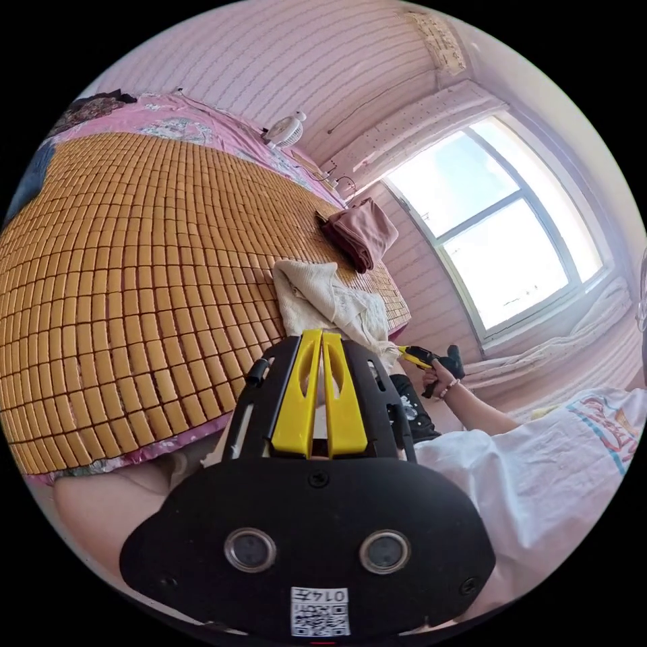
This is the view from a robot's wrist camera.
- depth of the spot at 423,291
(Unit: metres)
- 1.47 m
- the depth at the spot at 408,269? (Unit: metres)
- 1.51 m
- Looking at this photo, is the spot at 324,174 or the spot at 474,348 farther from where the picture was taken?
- the spot at 474,348
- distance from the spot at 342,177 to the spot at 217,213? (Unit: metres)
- 1.80 m
